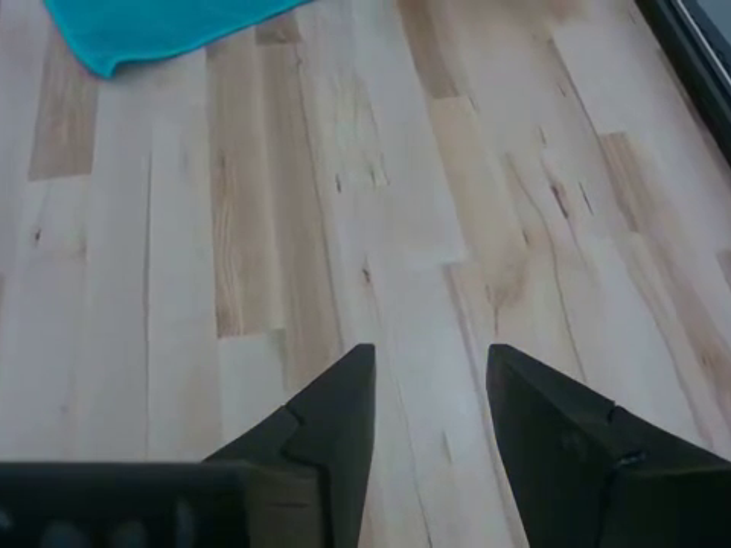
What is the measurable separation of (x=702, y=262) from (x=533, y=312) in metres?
0.134

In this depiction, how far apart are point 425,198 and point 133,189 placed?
0.707 ft

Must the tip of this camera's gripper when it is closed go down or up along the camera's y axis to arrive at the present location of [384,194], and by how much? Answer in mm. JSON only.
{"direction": "up", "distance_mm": 79}

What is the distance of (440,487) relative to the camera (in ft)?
0.929

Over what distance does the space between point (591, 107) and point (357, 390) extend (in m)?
0.407

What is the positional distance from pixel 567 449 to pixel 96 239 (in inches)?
14.19

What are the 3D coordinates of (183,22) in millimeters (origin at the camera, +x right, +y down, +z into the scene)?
(-160, -222, 441)

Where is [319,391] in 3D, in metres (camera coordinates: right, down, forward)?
(-0.007, 0.019, 0.080)

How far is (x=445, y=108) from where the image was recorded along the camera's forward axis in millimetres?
403

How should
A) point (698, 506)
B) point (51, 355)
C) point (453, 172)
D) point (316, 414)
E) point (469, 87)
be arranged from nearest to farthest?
point (698, 506)
point (316, 414)
point (51, 355)
point (453, 172)
point (469, 87)

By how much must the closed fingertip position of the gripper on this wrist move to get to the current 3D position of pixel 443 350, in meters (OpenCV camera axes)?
(0.036, 0.030, 0.209)

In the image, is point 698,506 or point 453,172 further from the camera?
point 453,172

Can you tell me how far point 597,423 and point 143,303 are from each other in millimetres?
320

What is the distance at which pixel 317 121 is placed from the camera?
15.65 inches

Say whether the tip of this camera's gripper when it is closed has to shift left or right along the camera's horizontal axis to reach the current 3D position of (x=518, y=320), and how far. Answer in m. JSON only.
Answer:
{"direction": "right", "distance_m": 0.087}

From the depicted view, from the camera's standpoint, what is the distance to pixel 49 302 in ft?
1.091

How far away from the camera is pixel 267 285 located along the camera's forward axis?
1.107 ft

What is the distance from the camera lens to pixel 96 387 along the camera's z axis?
0.309 metres

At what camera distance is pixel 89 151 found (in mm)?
385

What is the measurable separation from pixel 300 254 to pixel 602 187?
0.233 meters

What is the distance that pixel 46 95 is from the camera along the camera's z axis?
0.409m

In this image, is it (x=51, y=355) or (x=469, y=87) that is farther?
(x=469, y=87)

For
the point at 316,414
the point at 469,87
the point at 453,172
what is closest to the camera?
the point at 316,414

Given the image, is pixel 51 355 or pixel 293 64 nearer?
pixel 51 355

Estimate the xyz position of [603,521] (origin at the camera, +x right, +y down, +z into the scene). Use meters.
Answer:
(0.029, 0.030, 0.059)

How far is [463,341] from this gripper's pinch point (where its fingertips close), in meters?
0.219

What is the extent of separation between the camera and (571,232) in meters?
0.354
